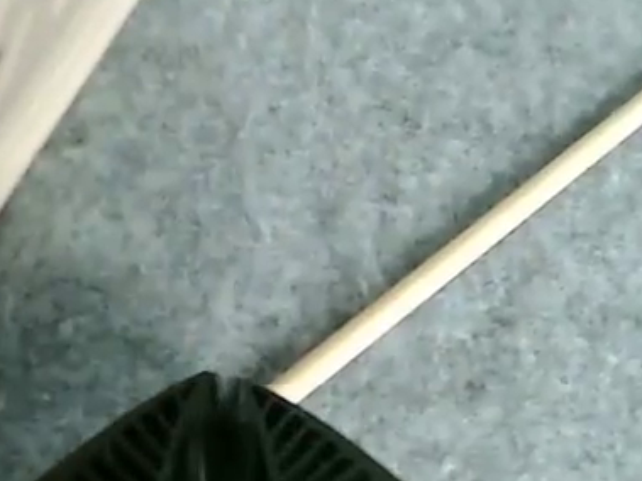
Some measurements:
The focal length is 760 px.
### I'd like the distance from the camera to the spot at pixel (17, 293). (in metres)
approximately 0.130 metres

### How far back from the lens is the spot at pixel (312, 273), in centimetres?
approximately 14.6 centimetres

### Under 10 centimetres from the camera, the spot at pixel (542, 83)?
no

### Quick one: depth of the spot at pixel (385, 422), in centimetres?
approximately 14.6 centimetres

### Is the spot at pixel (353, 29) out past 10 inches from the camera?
no

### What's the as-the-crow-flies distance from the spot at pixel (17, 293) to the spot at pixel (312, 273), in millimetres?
approximately 53 millimetres

